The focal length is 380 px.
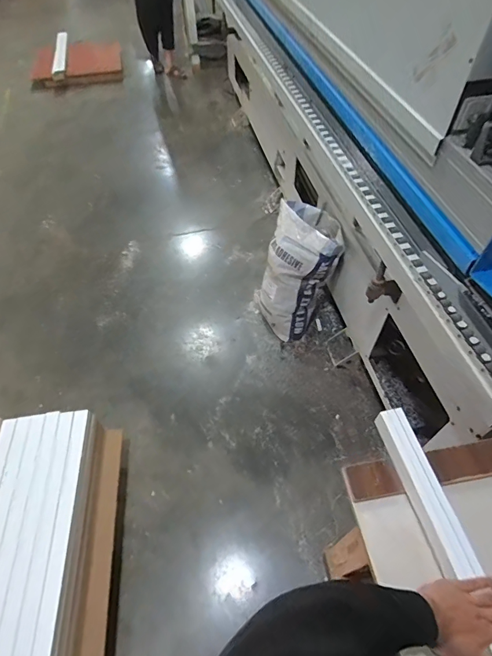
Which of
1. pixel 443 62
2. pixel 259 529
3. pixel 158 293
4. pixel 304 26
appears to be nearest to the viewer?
pixel 443 62

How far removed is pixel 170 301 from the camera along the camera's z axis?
2.067 metres

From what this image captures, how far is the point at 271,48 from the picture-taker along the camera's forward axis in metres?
1.981

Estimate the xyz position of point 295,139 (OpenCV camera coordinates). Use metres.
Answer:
(0.264, -1.009, 2.033)

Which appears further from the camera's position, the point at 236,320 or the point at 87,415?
the point at 236,320

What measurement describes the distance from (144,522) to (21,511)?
452mm

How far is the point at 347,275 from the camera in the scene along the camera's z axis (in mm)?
1703

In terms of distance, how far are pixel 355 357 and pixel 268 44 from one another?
5.559ft

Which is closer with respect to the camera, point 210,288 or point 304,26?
point 304,26

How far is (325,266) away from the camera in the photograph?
1.647m

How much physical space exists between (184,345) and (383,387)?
96.2 centimetres

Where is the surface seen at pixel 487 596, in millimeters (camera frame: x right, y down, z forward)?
(381, 425, 601)

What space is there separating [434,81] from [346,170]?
403 millimetres

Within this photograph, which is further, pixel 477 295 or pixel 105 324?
pixel 105 324

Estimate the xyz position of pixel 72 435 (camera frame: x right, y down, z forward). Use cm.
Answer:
(-59.3, 36.9, 130.3)

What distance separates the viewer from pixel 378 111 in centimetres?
120.0

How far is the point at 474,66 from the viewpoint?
872 millimetres

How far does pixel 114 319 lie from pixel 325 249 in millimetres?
1090

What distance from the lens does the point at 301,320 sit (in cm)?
184.4

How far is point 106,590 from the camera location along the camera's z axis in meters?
1.217

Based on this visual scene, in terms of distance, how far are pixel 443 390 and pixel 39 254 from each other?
7.502 ft

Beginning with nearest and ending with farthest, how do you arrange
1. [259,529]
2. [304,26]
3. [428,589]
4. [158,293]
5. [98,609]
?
[428,589]
[98,609]
[259,529]
[304,26]
[158,293]

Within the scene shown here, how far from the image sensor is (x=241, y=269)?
7.271 ft
